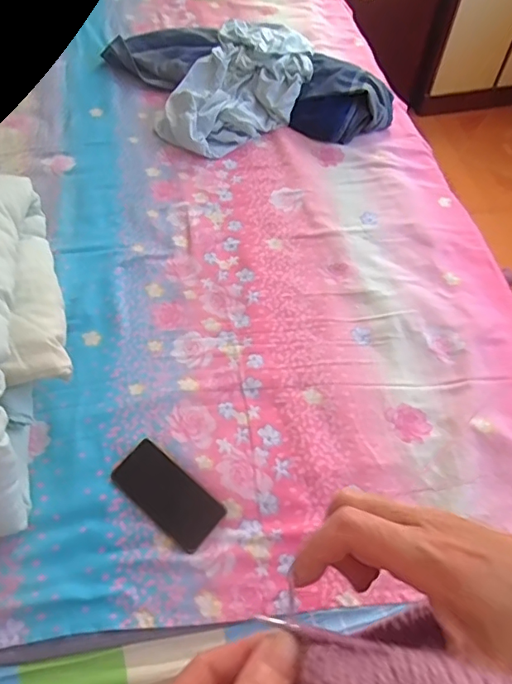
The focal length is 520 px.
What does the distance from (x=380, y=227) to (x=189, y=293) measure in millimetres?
403

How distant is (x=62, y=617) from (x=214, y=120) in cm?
99.3

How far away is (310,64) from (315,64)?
0.112ft

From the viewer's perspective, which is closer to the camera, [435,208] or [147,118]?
[435,208]

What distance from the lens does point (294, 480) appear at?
756 mm

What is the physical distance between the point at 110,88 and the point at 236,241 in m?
0.61

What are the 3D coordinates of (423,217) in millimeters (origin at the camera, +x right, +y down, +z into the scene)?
(338, -252, 1057)

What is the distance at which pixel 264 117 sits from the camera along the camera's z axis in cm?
119.2

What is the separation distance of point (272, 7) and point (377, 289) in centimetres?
109.2

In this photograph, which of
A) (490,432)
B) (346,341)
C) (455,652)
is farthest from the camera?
(346,341)

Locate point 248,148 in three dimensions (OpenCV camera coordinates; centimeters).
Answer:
(-1.7, -43.6, 118.0)

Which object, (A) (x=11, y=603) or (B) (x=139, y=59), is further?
(B) (x=139, y=59)

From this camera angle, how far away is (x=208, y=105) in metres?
1.17

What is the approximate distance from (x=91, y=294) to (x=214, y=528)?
466mm

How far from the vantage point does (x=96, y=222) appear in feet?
3.40

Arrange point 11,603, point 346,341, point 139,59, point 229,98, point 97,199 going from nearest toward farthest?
point 11,603, point 346,341, point 97,199, point 229,98, point 139,59

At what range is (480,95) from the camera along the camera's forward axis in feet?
7.02

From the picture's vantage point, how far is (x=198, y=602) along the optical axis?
0.68 metres

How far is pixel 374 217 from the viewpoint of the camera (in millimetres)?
1052

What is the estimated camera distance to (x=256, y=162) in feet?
3.78

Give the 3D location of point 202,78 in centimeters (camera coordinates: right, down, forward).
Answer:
(-12.7, -62.5, 124.3)

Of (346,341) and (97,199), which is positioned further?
(97,199)

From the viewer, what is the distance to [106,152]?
3.845ft
